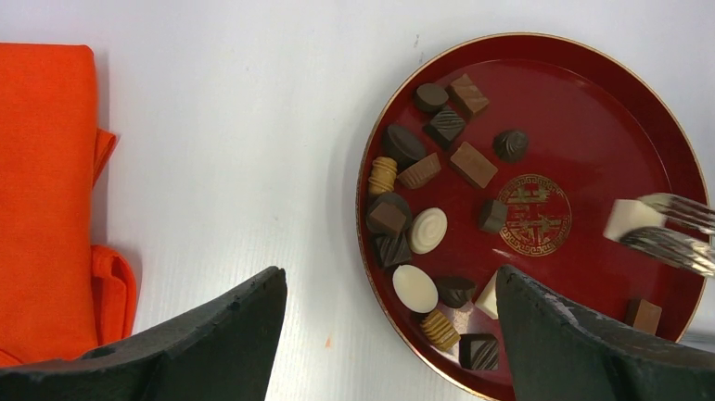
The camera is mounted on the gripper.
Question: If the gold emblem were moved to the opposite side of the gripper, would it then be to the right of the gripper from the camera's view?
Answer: No.

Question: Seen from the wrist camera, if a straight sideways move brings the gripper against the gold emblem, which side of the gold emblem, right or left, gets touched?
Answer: Left.

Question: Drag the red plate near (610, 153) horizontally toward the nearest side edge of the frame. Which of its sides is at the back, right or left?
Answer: Left.

